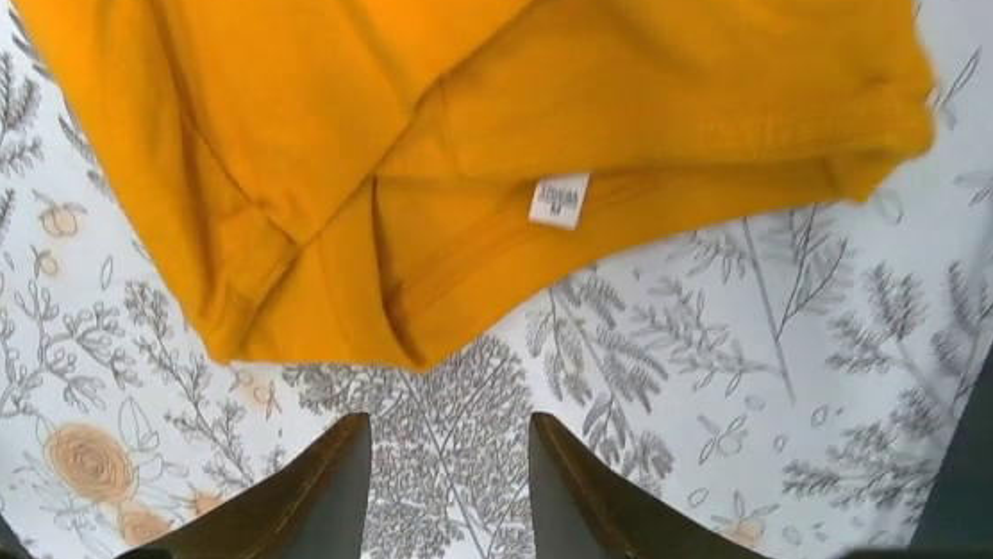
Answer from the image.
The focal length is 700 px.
Suppose the image is cut down the middle and the two halves trade places. Would the part of the orange t-shirt located at [329, 97] then sit in the left-hand half?
[A] no [B] yes
[A] no
If the gripper is at the image centre, which way, left or right, must it move in the image to reach the orange t-shirt located at [329, 97]?
[A] left [B] right
[A] left
